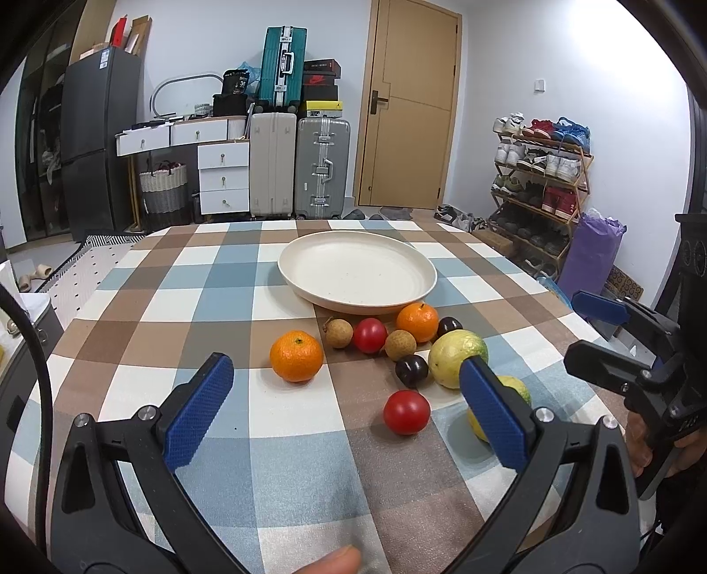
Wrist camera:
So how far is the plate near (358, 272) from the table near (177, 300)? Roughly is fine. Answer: 260 mm
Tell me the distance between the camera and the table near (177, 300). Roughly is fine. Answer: 299 mm
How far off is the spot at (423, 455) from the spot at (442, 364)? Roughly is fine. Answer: 78 mm
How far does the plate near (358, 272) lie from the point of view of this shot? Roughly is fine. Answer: 404 mm
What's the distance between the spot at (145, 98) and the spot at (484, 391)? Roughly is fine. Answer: 2857 mm
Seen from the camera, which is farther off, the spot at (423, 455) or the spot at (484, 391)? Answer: The spot at (423, 455)
